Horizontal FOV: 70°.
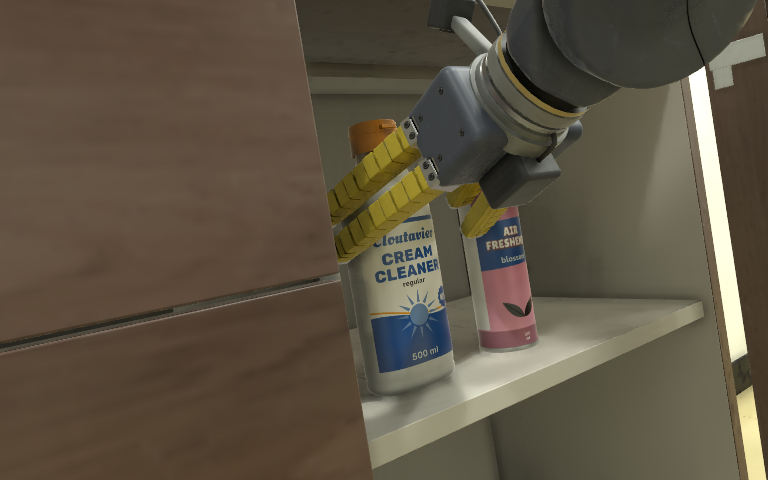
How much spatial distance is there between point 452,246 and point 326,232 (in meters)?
0.581

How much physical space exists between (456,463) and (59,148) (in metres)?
0.757

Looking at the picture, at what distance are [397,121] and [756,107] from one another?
0.452m

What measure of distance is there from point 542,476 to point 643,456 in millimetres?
184

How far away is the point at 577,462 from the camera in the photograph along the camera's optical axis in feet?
2.449

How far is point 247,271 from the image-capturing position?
0.272m

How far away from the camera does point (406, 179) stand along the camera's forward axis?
0.335 m

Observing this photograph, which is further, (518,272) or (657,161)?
(657,161)

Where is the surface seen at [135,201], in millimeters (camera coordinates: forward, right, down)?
(245, -112, -17)

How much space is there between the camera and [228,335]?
264 millimetres

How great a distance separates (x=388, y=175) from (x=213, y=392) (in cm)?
17.5

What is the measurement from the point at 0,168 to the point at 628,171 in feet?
1.958

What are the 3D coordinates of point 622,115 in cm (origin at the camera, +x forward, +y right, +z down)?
(62.1, 27.2, -14.2)

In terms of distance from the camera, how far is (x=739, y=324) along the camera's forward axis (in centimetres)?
143.5

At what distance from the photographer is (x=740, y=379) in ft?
4.579

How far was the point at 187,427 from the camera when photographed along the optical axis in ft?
0.823

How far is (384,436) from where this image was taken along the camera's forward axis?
1.138ft

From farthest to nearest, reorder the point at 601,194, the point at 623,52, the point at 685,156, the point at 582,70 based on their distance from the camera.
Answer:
the point at 601,194 > the point at 685,156 > the point at 582,70 > the point at 623,52

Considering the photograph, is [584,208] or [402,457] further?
[402,457]

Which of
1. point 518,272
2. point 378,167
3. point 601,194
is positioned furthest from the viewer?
point 601,194

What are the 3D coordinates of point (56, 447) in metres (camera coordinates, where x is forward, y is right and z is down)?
(0.222, -0.134, 0.085)

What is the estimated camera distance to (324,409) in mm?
290

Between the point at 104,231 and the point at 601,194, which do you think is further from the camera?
the point at 601,194
